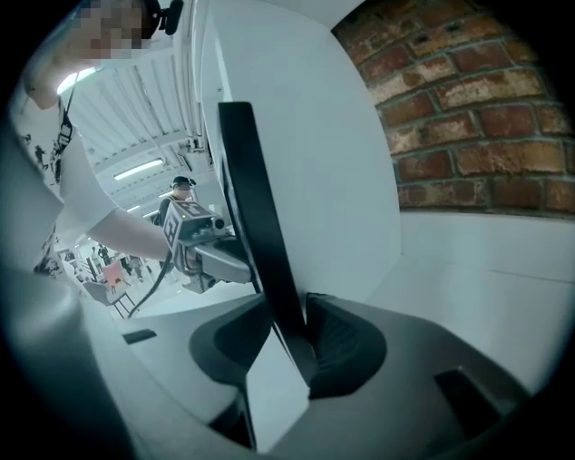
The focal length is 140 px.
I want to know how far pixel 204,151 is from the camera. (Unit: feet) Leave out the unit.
8.6
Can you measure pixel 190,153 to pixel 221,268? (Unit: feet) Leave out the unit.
12.0
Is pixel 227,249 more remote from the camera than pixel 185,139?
No
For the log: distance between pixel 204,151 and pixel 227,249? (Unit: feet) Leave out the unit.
11.7
